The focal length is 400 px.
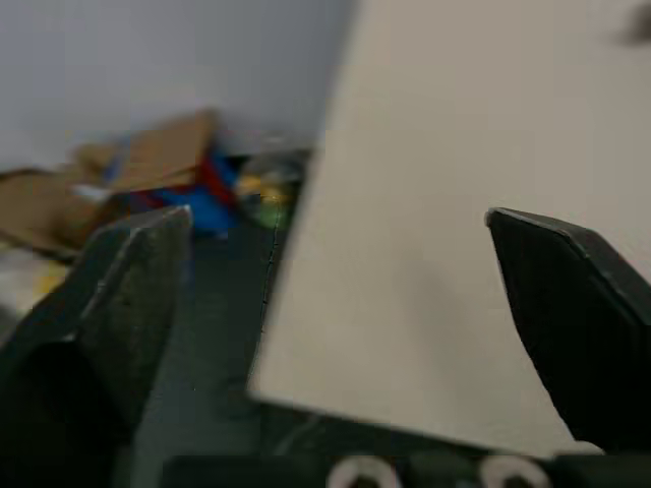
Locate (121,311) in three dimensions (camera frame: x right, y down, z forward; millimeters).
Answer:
(-32, 11, 62)

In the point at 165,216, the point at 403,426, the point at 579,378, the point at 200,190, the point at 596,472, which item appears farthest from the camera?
the point at 200,190

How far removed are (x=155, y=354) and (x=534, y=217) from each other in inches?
3.23

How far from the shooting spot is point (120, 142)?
0.886m

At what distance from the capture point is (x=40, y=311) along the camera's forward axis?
0.058m

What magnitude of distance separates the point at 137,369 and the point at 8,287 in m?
0.997

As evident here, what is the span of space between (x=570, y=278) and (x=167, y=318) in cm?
7.7

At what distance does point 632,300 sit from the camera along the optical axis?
0.191 feet

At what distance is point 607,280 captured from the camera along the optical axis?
61mm

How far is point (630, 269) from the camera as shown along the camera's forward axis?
2.53 inches

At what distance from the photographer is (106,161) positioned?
83.4 cm

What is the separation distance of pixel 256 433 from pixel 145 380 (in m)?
0.673

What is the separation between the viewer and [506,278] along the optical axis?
93 mm

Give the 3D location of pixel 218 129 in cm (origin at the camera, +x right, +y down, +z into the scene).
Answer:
(-23.1, -24.3, 84.8)

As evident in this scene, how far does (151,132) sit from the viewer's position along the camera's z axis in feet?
2.739

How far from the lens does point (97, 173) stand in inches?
33.01

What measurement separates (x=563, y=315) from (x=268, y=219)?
0.777 m

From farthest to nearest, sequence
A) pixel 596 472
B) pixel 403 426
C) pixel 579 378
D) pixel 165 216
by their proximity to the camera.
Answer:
pixel 403 426 > pixel 165 216 > pixel 579 378 > pixel 596 472

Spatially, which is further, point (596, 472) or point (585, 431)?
point (585, 431)

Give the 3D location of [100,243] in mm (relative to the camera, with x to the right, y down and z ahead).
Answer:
(-40, 0, 70)

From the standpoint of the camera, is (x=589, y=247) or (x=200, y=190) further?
(x=200, y=190)

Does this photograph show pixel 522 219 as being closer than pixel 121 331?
No
